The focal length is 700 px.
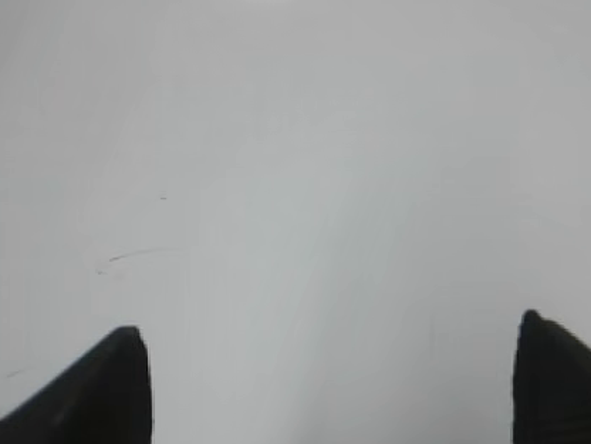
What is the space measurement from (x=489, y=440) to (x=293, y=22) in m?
0.314

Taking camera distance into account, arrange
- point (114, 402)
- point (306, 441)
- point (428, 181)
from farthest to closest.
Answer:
point (428, 181), point (306, 441), point (114, 402)

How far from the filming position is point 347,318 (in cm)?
37.2

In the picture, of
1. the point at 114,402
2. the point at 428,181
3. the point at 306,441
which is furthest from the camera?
the point at 428,181

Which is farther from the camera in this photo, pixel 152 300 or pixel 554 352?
pixel 152 300

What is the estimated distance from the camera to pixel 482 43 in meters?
0.491

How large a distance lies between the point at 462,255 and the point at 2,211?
0.863 feet

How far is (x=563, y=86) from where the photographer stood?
18.45 inches

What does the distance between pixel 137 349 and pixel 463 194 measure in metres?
0.329

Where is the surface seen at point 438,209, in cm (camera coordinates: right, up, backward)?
(8.5, 0.7, -41.1)

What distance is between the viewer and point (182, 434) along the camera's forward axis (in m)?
0.339

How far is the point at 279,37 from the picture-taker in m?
0.491

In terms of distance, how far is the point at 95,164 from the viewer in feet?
1.407

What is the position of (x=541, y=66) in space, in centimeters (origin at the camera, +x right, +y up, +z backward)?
(17.2, 10.9, -47.9)

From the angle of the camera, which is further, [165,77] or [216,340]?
[165,77]

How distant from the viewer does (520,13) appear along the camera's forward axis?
0.509m

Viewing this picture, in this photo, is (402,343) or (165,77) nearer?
(402,343)

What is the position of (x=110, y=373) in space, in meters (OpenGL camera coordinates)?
(-0.027, -0.022, -0.104)

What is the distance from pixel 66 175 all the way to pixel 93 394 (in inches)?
13.67

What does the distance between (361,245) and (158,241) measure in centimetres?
11.5

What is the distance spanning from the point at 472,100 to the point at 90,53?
25.8cm

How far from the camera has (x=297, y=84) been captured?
467 mm

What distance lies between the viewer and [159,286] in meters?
0.383
